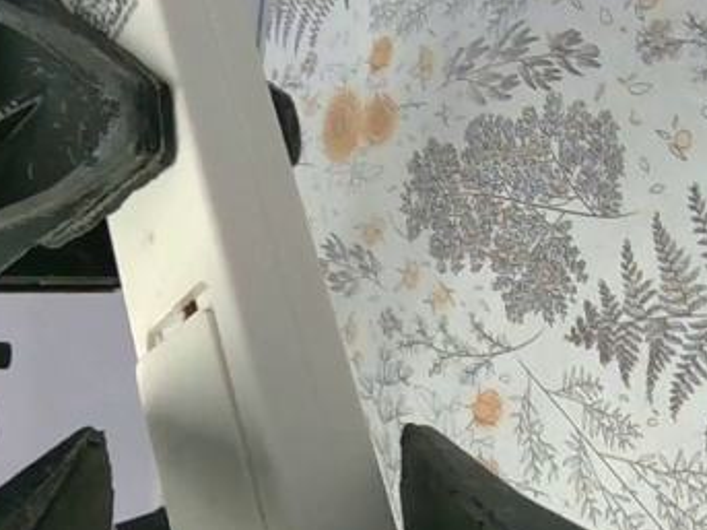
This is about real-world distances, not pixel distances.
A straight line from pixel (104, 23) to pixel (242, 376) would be 7.7 cm long.
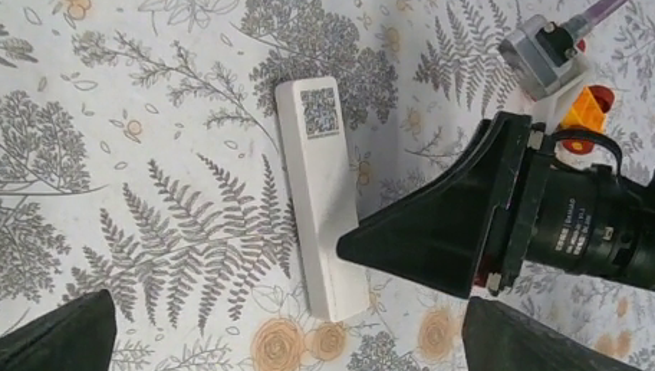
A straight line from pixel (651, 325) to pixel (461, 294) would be 46.4 cm long.
